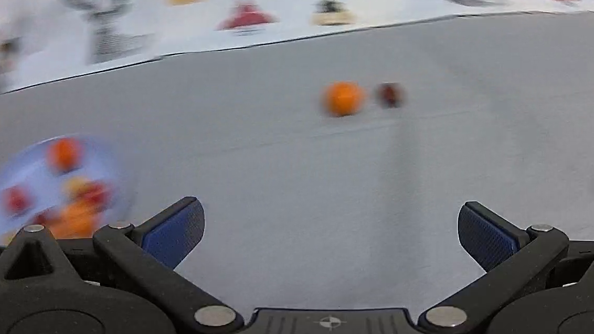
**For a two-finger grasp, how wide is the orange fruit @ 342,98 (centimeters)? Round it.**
4

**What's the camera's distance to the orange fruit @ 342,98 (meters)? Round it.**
0.43

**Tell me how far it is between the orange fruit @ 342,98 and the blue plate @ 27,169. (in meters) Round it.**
0.38

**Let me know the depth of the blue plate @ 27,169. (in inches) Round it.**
14

